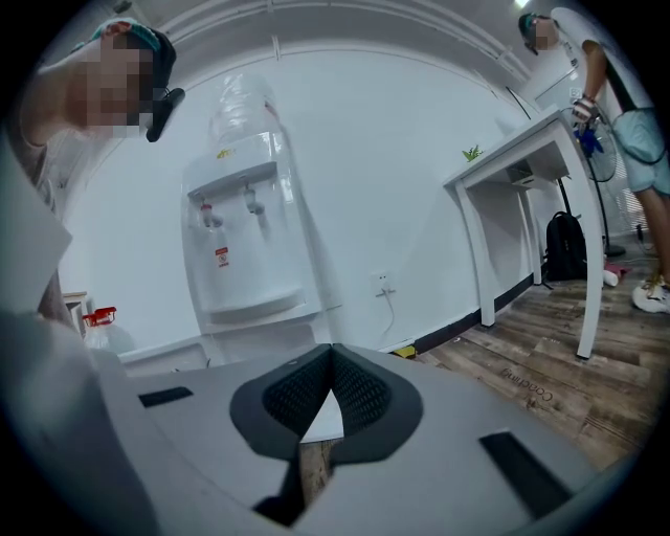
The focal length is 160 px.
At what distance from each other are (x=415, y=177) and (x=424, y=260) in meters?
0.394

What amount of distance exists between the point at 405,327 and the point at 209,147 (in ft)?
3.326

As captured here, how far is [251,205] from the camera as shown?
29.1cm

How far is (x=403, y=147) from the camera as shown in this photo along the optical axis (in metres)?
0.646

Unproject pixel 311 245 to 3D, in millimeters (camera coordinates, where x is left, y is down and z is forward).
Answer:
(88, -78, 593)

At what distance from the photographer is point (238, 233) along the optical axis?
330 mm

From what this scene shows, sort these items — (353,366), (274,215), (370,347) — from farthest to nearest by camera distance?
(370,347) → (274,215) → (353,366)

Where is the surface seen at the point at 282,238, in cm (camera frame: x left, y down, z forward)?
(11.5, -6.1, 33.3)

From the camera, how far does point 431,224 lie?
641mm

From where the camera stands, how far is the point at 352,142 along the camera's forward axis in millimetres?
625

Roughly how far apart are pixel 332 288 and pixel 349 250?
0.520 ft

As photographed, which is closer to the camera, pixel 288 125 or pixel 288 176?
pixel 288 176

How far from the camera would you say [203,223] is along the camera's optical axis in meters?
0.319

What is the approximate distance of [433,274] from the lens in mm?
634

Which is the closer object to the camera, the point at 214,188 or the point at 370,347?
the point at 214,188

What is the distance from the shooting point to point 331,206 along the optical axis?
605 mm

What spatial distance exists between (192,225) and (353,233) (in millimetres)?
521
